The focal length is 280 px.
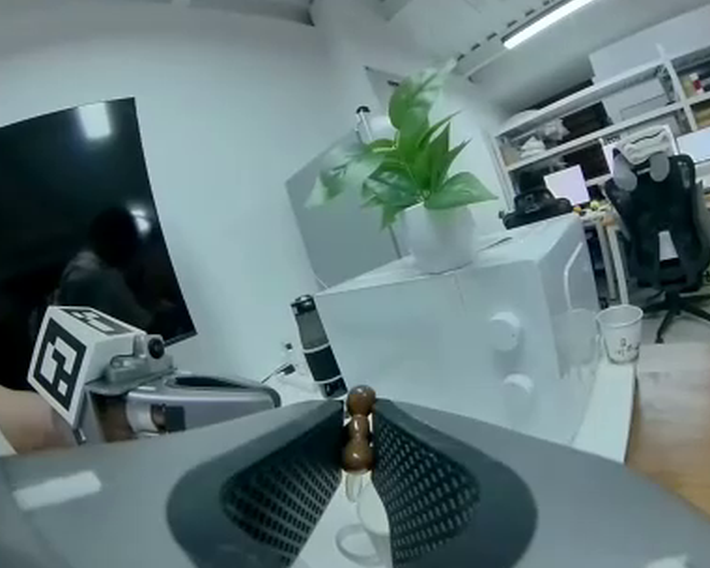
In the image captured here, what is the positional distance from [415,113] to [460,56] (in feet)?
12.27

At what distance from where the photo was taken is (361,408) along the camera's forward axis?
0.11 m

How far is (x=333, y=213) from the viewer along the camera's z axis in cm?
110.2

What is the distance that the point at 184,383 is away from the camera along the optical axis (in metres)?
0.22

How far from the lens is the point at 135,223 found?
2.018 ft

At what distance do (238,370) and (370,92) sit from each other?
1658 millimetres

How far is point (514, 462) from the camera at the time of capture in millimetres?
64

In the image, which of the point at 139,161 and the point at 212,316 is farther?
the point at 212,316

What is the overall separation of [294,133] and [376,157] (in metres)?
1.35

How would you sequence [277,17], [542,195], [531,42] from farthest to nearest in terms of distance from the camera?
[531,42], [542,195], [277,17]

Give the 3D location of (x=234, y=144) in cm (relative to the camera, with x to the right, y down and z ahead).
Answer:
(-56.4, -64.2, 117.1)

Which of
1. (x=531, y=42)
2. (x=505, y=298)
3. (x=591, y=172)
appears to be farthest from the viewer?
(x=591, y=172)

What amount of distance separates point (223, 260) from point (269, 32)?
1.45m

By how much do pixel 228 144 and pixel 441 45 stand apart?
2.75 m

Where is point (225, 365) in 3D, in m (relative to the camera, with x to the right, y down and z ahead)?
(-0.524, 0.332, 1.072)

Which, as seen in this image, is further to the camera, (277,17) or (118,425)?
(277,17)

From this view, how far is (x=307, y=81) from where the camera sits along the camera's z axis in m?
1.44

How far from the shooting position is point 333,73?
1563 millimetres

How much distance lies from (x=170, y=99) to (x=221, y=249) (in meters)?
0.75

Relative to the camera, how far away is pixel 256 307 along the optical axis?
1.17 meters

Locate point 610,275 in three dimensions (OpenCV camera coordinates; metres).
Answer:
(2.010, -0.043, 1.766)

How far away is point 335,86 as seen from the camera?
1553 mm

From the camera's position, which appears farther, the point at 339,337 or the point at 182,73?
the point at 182,73
